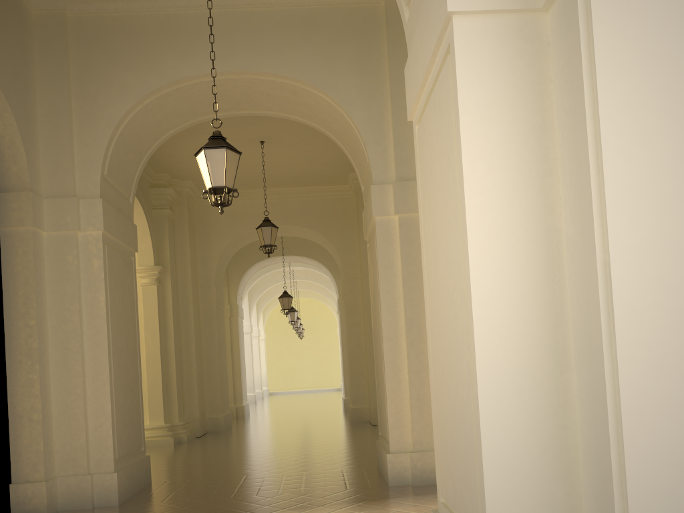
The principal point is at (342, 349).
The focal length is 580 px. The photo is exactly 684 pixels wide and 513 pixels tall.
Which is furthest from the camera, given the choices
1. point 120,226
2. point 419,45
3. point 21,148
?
point 120,226

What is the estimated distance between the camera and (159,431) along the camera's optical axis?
13.8 m

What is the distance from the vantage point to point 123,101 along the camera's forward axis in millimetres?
7726

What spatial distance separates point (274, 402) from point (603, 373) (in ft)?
86.6

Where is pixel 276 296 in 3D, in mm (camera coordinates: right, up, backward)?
(-3774, 3105, -33899)

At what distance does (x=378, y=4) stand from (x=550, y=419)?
687 centimetres

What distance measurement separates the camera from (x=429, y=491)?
285 inches

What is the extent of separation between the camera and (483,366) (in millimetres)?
3273

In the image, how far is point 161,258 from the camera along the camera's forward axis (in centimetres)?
1437

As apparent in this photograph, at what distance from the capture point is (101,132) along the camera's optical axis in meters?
7.70

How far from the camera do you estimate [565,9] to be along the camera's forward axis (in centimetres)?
312

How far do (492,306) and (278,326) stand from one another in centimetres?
3993

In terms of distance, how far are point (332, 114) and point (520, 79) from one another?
17.9 feet

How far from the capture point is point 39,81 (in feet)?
24.9

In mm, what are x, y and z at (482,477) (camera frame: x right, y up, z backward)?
(788, -714, -3279)

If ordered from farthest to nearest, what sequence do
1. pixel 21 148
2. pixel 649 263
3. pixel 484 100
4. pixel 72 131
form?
pixel 72 131
pixel 21 148
pixel 484 100
pixel 649 263

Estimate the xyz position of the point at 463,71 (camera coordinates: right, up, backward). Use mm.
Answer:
(691, 1580, -3316)

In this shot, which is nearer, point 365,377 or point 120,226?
point 120,226

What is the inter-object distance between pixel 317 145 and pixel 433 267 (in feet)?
32.3

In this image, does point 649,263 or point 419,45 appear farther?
point 419,45

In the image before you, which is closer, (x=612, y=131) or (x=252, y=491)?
(x=612, y=131)

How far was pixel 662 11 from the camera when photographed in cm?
296

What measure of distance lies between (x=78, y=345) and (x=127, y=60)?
150 inches
